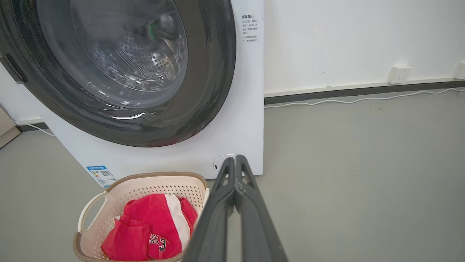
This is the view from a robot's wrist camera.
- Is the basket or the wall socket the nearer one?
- the basket
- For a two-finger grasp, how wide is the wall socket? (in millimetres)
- approximately 88 millimetres
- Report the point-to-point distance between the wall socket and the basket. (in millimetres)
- approximately 1131 millimetres
